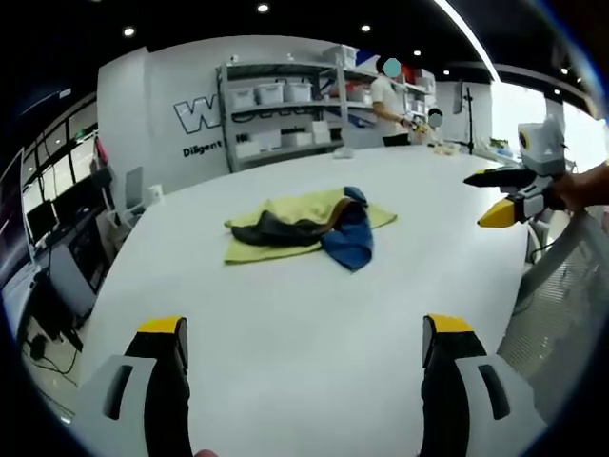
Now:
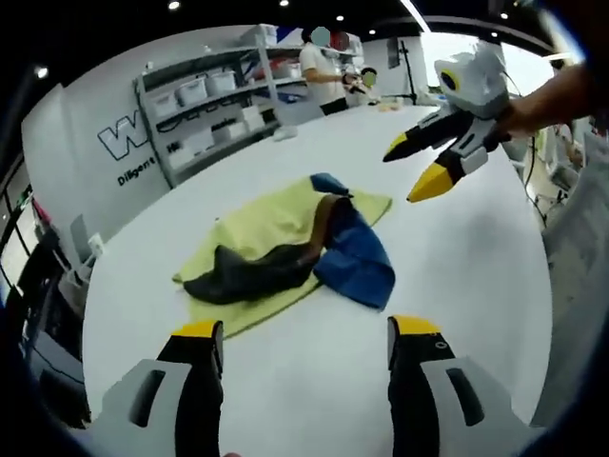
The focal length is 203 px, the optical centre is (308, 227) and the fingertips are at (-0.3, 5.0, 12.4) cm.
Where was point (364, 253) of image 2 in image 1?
[358, 240]
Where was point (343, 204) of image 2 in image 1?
[354, 207]
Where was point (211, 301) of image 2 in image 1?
[248, 242]
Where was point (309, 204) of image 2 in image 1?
[333, 201]
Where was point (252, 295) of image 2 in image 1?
[275, 244]
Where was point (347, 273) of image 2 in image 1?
[341, 246]
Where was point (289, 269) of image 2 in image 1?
[306, 233]
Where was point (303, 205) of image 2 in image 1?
[329, 201]
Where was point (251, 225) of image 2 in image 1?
[292, 205]
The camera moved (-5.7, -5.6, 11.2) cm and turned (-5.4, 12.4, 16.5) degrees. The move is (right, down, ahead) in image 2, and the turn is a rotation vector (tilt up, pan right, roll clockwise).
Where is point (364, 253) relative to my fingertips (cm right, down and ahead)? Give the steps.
Same point in image 1: (358, 240)
Lens distortion: small
Without the rotation = (358, 240) rotated by (5.4, -12.4, -16.5) degrees = (313, 213)
Disparity in x = 313 - 364 = -51 px
Pixels from centre = 313 - 308 = 5 px
Depth = (focal length * move right - pixels from centre * move ahead) / disparity = (203 * (-5.7) - 5 * 11.2) / (-51) = (-1157.1 - 56) / (-51) = -1213.1 / (-51) = 23.8 cm
Right of the camera: about 6.9 cm
Down from the camera: about 3.1 cm
Offset = (right, down, depth) - fingertips = (6.9, 3.1, 23.8) - (-0.3, 5.0, 12.4) = (7.2, -1.9, 11.4) cm
Between the fingers? no
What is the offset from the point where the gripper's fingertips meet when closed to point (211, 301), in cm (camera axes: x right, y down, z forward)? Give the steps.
Same point in image 1: (248, 242)
Lens distortion: too large to triangulate
Depth: about 22.0 cm
Right of the camera: about -12.0 cm
Down from the camera: about 9.1 cm
Offset = (right, down, depth) - fingertips = (-12.0, 9.1, 22.0) - (-0.3, 5.0, 12.4) = (-11.7, 4.1, 9.6) cm
Between the fingers? no
